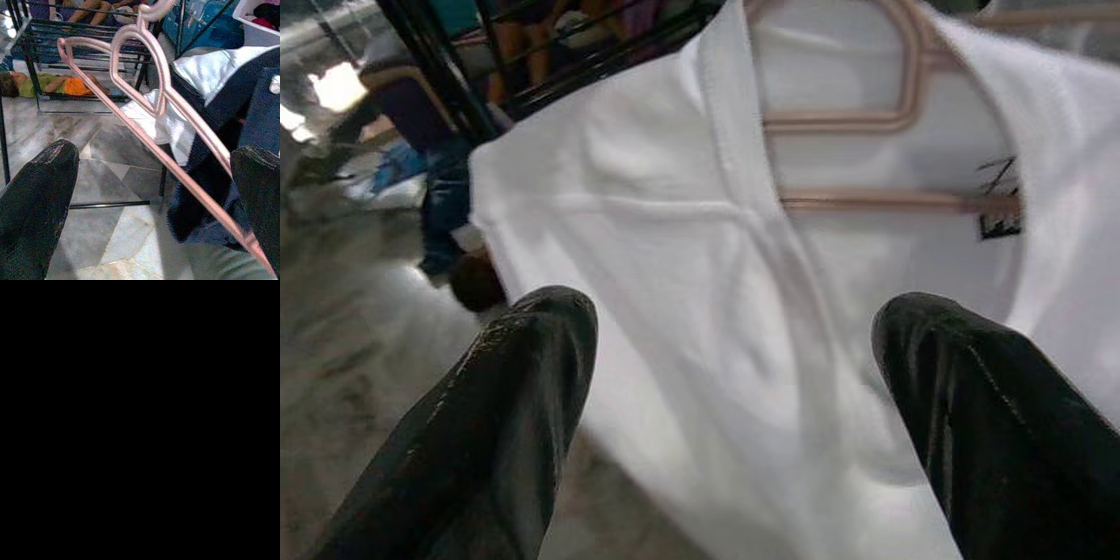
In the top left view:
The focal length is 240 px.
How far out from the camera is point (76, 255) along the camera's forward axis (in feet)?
2.508

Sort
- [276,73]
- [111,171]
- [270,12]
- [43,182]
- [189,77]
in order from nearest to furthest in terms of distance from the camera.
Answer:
[43,182], [276,73], [189,77], [270,12], [111,171]

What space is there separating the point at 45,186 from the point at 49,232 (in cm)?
1.6

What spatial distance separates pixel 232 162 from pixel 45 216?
77 mm

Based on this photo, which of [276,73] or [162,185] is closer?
[276,73]

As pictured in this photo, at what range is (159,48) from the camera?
20.5 cm

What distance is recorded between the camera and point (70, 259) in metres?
0.754

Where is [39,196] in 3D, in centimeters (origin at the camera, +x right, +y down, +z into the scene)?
(-2.8, 1.6, 6.5)

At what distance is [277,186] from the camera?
0.071 meters

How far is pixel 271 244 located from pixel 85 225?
2.739 ft

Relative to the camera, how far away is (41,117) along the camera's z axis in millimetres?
1167

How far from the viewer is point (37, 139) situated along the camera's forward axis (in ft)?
3.496

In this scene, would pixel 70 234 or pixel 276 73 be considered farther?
pixel 70 234

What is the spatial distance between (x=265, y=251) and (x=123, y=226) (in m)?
0.809

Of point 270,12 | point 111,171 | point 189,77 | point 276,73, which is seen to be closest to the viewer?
point 276,73

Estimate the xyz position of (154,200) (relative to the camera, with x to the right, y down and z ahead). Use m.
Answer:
(0.057, 0.235, 0.918)

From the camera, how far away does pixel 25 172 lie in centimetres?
7.0

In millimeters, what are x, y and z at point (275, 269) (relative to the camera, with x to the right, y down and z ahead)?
(43, 41, 74)

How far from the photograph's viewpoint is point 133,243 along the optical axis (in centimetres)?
79.1

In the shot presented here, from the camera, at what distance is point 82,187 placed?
92.4 centimetres

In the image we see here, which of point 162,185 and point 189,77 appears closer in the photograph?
point 189,77

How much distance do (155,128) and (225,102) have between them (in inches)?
5.05

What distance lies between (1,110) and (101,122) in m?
0.551
